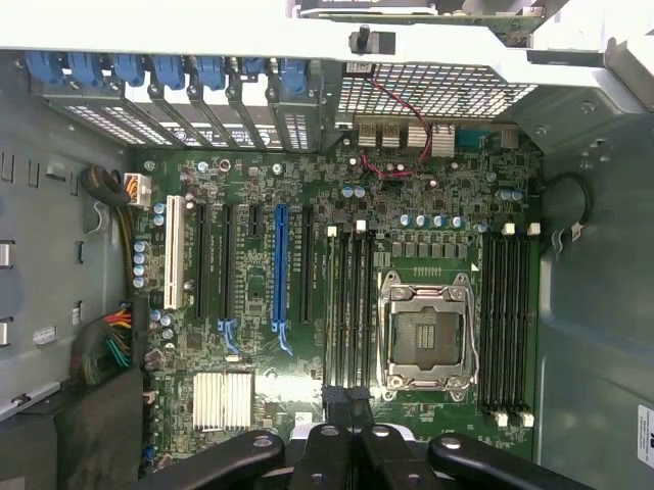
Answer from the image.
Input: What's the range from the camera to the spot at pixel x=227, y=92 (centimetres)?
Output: 21.1 centimetres.
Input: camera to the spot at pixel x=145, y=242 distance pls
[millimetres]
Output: 318 millimetres.
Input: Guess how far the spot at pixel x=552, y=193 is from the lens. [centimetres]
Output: 31.2 centimetres.
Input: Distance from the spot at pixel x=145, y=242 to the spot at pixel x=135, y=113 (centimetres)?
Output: 11.4 centimetres.
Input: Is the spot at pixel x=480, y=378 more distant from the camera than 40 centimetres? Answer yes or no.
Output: No.
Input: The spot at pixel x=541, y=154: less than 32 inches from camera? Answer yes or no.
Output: Yes.
